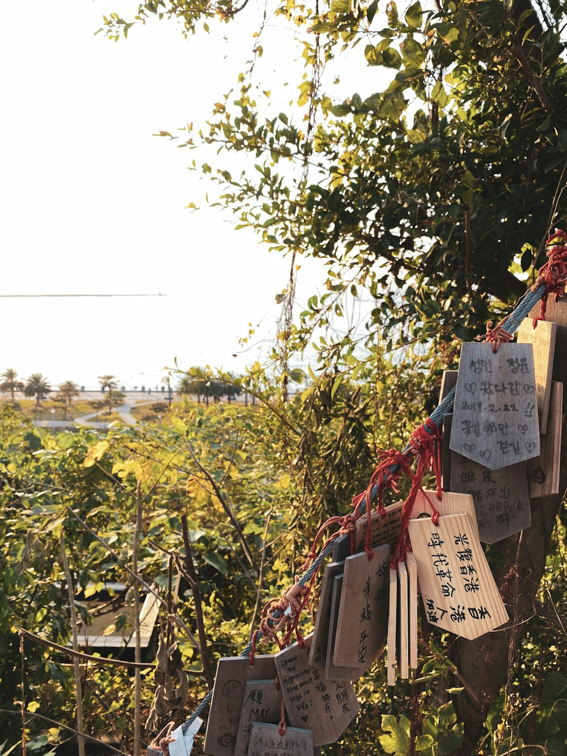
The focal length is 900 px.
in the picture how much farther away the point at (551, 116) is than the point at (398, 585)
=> 32.5 centimeters
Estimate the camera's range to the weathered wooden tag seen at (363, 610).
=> 85.8 centimeters
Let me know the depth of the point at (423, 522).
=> 86.6 centimeters
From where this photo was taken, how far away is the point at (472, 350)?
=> 89.4 centimeters
